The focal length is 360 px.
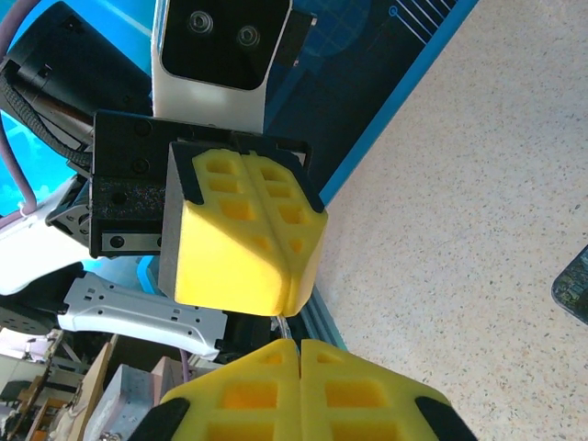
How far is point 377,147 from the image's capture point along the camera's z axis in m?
0.68

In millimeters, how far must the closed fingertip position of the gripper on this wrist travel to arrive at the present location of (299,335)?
519

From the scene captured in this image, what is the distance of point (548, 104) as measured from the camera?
16.25 inches

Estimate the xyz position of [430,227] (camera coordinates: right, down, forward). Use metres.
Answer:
(0.178, 0.004, 0.474)

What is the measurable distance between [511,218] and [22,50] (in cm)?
42.9

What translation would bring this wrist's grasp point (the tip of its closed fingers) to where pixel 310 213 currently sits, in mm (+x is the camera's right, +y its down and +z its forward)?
(4, -38, 29)

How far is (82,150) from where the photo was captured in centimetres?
21.5

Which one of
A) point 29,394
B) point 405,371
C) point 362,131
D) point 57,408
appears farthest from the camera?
point 29,394

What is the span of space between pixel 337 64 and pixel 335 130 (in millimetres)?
128

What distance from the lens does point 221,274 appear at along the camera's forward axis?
10.3 centimetres

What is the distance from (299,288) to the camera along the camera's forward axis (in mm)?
101

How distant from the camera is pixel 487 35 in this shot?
55.9 centimetres

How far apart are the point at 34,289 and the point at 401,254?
44.7cm

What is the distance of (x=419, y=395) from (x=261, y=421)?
0.03 m

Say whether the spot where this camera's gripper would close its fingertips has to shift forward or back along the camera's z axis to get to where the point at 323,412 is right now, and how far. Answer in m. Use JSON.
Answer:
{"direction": "back", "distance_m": 0.034}

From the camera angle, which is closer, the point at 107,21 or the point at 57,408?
the point at 107,21

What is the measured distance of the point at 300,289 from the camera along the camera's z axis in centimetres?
10.4

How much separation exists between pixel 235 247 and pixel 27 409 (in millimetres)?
4018

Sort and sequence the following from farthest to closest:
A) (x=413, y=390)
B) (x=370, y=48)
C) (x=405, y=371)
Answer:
(x=370, y=48), (x=405, y=371), (x=413, y=390)

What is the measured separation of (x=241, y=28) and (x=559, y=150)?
38.3 cm

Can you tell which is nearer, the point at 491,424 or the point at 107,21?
the point at 491,424

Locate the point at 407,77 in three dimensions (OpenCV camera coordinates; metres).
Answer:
(0.225, -0.294, 0.717)

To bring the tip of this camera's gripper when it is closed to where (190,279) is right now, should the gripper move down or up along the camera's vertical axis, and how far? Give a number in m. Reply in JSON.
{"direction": "up", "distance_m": 0.018}

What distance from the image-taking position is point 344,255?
0.60m

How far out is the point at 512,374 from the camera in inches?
12.44

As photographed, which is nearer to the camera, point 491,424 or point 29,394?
point 491,424

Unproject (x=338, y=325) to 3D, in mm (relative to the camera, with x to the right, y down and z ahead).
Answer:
(64, 150, 532)
